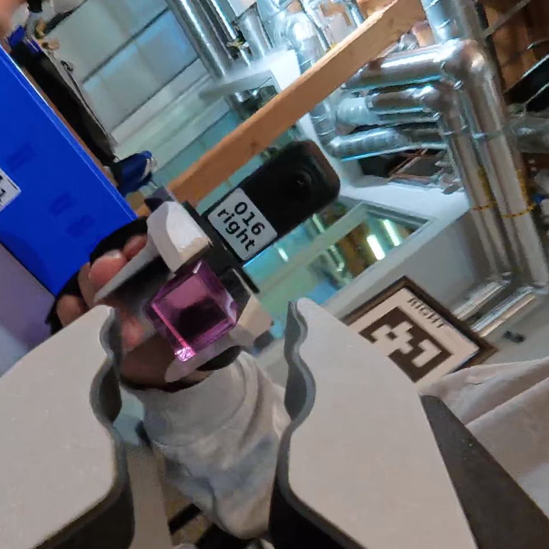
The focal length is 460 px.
Q1. Estimate depth: the framed marker board seen at (416, 339). No need to be exact. Answer in a sentence.
A1. In camera coordinates, the framed marker board seen at (416, 339) has a depth of 1.0m.

Q2. Which sits closer to the camera, point (430, 7) or the cube seen at (190, 315), in this frame? Answer in a sentence.
A2. Point (430, 7) and the cube seen at (190, 315) differ in depth, and the closer of them is the cube seen at (190, 315).

Q3. Which of point (392, 193) and point (332, 196) is at the front, depth-wise? Answer in a sentence.
A3. Between point (392, 193) and point (332, 196), the lens is nearest to point (332, 196).

Q4. Give the depth of point (449, 85) relative to the camera. No need to be exact. Answer in a sentence.
A4. In this image, the depth of point (449, 85) is roughly 2.9m.

Q5. Looking from the camera, how much further away is point (502, 78) than point (264, 492)? No need to be exact. Answer in a sentence.
A5. The camera's distance to point (502, 78) is greater than its distance to point (264, 492) by 3.0m.

